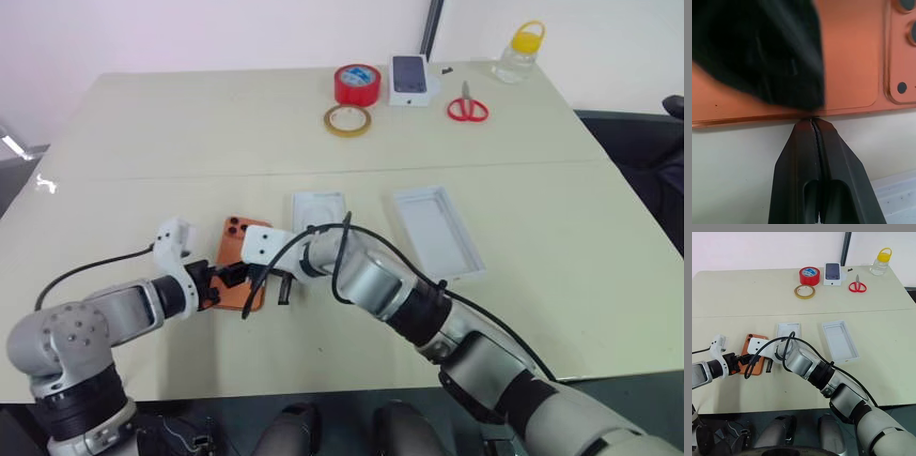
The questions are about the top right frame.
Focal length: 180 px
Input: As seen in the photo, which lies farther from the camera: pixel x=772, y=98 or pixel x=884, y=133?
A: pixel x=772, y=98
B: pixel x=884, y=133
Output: B
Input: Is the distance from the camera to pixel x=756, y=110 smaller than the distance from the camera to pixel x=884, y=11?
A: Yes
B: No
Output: A
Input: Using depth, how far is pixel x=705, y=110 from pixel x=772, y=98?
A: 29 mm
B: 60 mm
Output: A
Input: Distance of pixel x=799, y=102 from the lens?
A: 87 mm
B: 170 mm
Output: A
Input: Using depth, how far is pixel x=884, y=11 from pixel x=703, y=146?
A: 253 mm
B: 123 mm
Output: B
